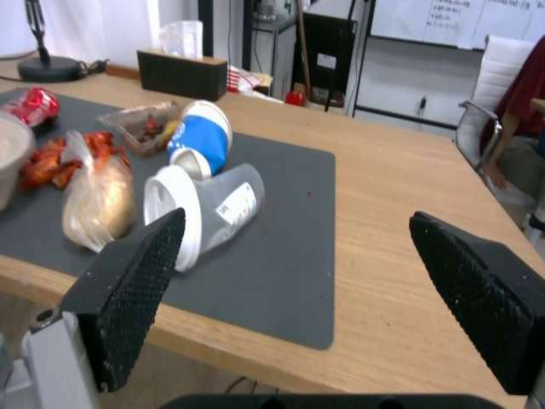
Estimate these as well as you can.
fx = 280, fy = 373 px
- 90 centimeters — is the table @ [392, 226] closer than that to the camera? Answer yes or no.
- Yes
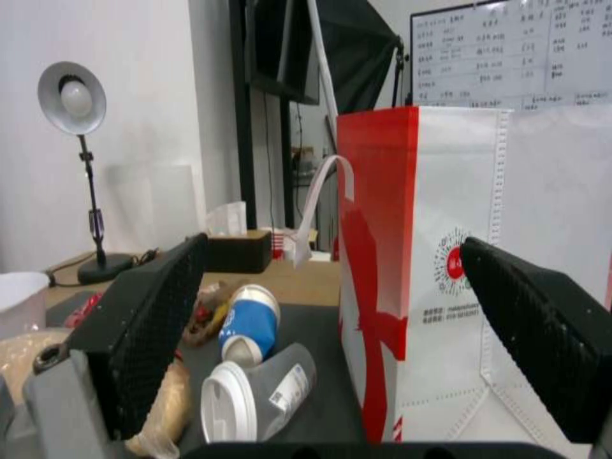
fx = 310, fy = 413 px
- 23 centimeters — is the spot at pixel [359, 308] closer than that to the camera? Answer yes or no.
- No
